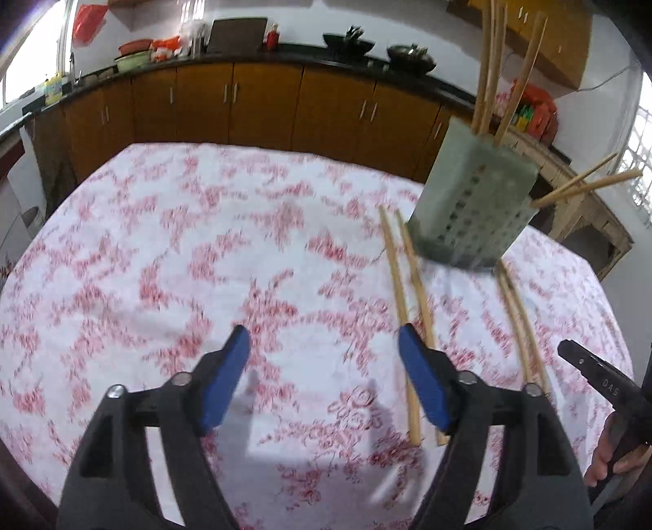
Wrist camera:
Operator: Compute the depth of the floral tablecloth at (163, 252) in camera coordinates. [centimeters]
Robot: 19.7
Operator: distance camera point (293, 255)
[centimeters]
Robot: 22.7
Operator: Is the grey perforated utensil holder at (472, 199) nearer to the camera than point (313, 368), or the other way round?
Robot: point (313, 368)
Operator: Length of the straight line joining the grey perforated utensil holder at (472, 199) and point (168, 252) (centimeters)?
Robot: 29.0
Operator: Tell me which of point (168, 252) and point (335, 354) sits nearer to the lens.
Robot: point (335, 354)
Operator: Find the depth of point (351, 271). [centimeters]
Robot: 22.8
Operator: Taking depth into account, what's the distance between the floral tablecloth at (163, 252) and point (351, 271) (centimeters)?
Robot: 17.8
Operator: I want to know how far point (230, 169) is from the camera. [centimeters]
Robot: 30.8
